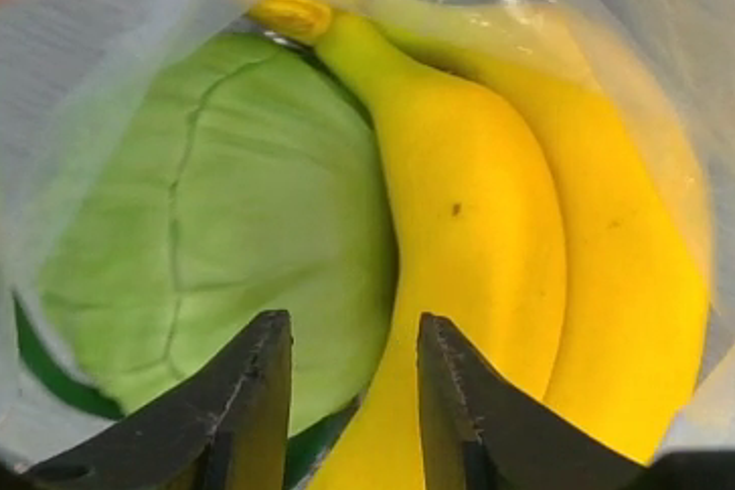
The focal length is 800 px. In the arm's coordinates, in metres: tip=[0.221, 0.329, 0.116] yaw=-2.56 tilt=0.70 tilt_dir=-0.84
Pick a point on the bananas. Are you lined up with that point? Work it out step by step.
Bananas: at (517, 243)
Going straight down, the gripper lands at: (377, 280)
Offset right in the image ≈ 0.032 m
Offset up in the image ≈ 0.014 m
Image right, in the arm's axes = (cos(yaw), sin(yaw)) = (cos(-2.56), sin(-2.56)) = (-0.836, -0.549)
Image up, in the arm's axes = (-sin(yaw), cos(yaw)) = (0.549, -0.836)
Move = offset right × image right + offset up × image up = 0.032 × (-0.836, -0.549) + 0.014 × (0.549, -0.836) = (-0.019, -0.029) m
Target = tip + move = (0.221, 0.329) + (-0.019, -0.029) = (0.202, 0.300) m
Length of the move = √((-0.019)² + (-0.029)²) = 0.035 m
Lined up (within 0.02 m)? 0.035 ≥ 0.02, so no
